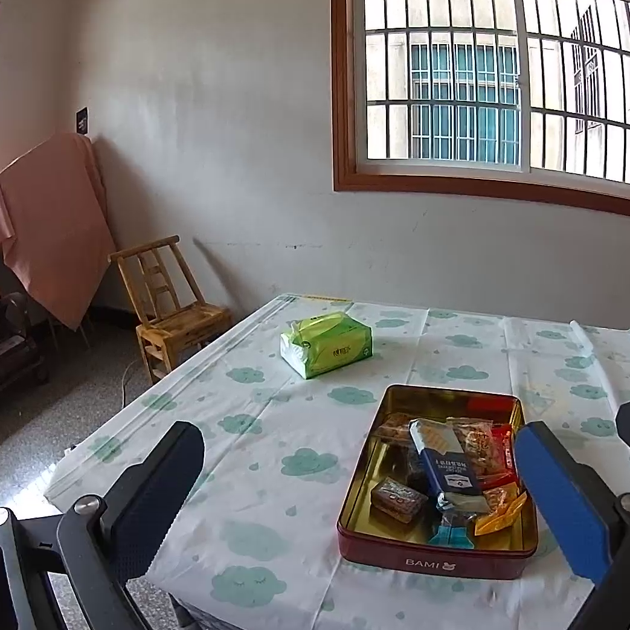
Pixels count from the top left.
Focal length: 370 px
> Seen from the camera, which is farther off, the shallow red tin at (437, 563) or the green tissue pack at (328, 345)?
The green tissue pack, by depth.
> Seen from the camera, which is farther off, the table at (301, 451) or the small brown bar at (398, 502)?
The table, by depth.
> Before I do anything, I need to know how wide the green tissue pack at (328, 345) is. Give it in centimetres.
I'd say 9.5 cm.
